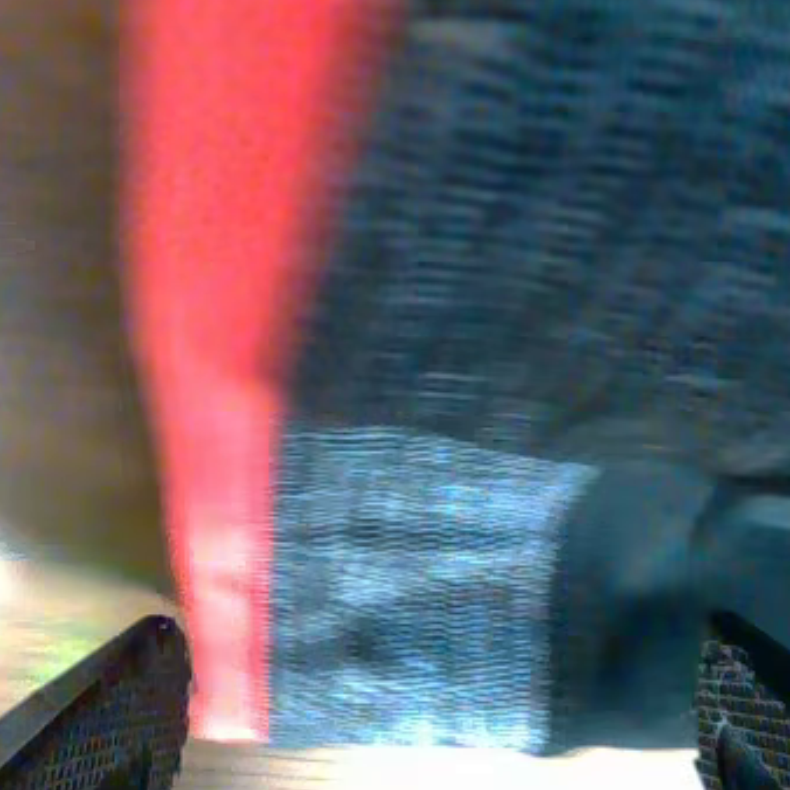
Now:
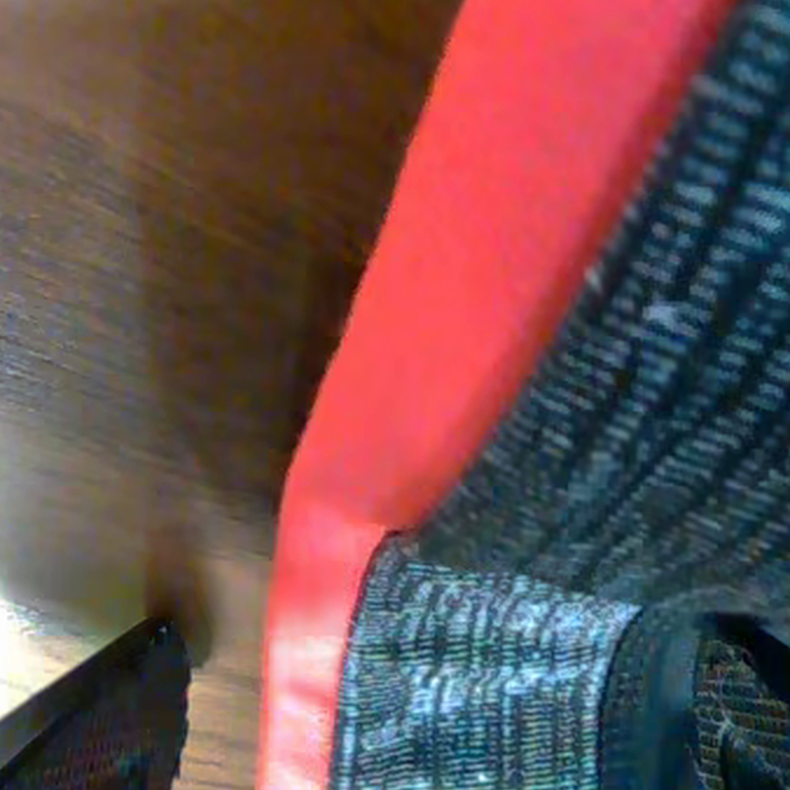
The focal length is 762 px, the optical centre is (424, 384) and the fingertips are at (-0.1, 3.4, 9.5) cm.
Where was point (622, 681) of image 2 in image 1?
[565, 565]
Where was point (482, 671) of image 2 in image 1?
[413, 558]
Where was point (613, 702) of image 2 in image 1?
[557, 586]
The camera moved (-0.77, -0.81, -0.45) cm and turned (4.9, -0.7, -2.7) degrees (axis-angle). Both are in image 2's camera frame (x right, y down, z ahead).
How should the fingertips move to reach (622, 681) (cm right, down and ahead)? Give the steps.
In image 1: (565, 565)
Lens distortion: small
With the camera's turn undone = (565, 565) rotated by (-4.9, 0.7, 2.7) degrees = (568, 643)
Disparity in x = 568 − 622 = -54 px
Pixels from centre = 568 − 424 = 144 px
Depth = (focal length × move right − pixels from centre × move ahead) / disparity = (762 × (-0.77) − 144 × (-0.45)) / (-54) = (-586.74 − (-64.8)) / (-54) = -521.94 / (-54) = 9.7 cm
Right of the camera = (x − centre x) × depth / focal length = (622 − 424) × 9.7 / 762 = 2.5 cm
Down from the camera = (y − centre y) × depth / focal length = (681 − 384) × 9.7 / 762 = 3.8 cm
Offset = (right, down, depth) − fingertips = (2.5, 3.8, 9.7) − (-0.1, 3.4, 9.5) = (2.6, 0.4, 0.2) cm
Would closing now pinch that exact spot? maybe
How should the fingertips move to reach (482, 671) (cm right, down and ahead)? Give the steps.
In image 1: (413, 558)
Lens distortion: small
With the camera's turn undone = (413, 558) rotated by (-4.9, 0.7, 2.7) degrees = (412, 628)
Disparity in x = 412 − 482 = -70 px
Pixels from centre = 412 − 424 = -12 px
Depth = (focal length × move right − pixels from centre × move ahead) / disparity = (762 × (-0.77) − (-12) × (-0.45)) / (-70) = (-586.74 − 5.4) / (-70) = -592.14 / (-70) = 8.5 cm
Right of the camera = (x − centre x) × depth / focal length = (482 − 424) × 8.5 / 762 = 0.6 cm
Down from the camera = (y − centre y) × depth / focal length = (671 − 384) × 8.5 / 762 = 3.2 cm
Offset = (right, down, depth) − fingertips = (0.6, 3.2, 8.5) − (-0.1, 3.4, 9.5) = (0.7, -0.2, -1.0) cm
Would closing now pinch that exact spot? yes
